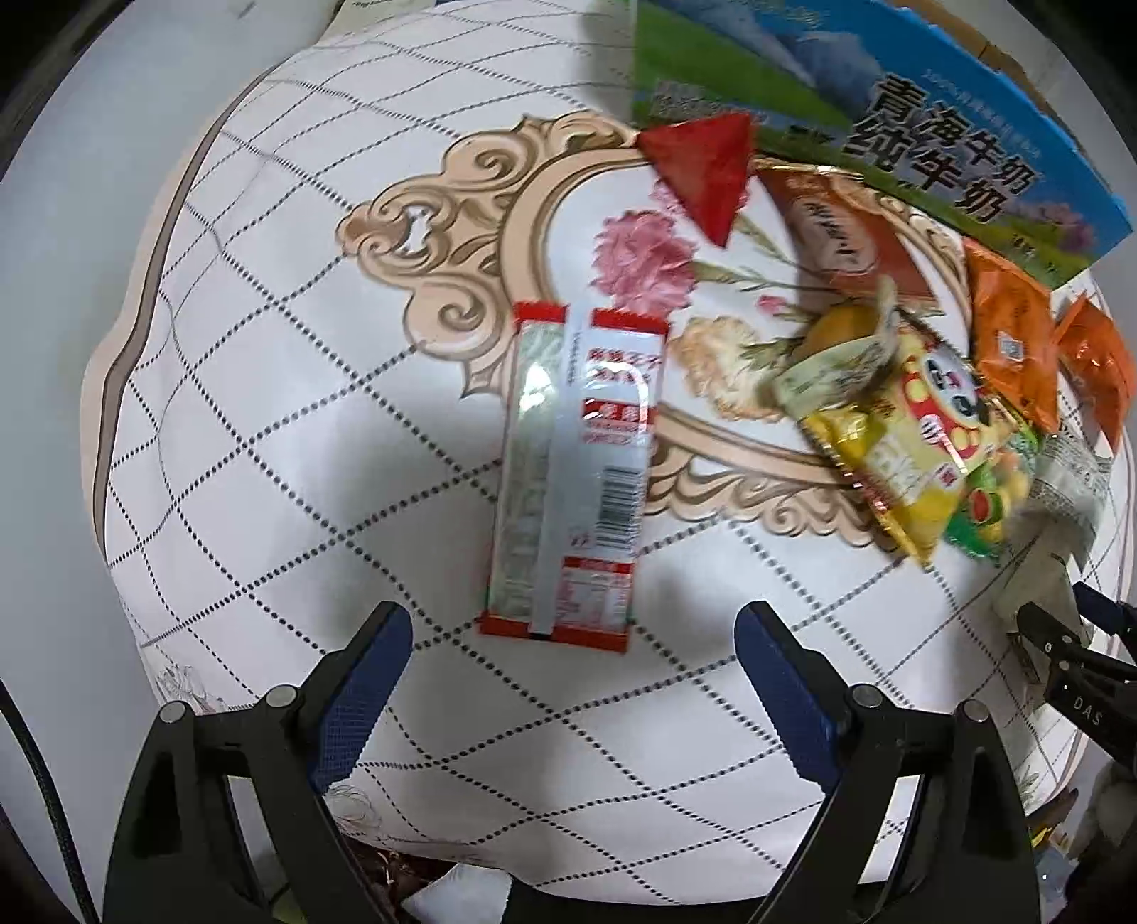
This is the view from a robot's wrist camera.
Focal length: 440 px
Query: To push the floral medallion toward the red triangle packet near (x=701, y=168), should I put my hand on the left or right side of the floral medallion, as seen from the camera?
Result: Left.
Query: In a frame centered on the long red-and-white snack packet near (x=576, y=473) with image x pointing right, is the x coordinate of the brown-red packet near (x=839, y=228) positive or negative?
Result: Positive.
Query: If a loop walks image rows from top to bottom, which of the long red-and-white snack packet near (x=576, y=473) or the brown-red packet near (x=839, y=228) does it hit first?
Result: The brown-red packet.
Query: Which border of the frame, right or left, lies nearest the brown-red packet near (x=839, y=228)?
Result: Right.
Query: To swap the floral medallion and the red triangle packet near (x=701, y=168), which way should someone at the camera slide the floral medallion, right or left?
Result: Right.
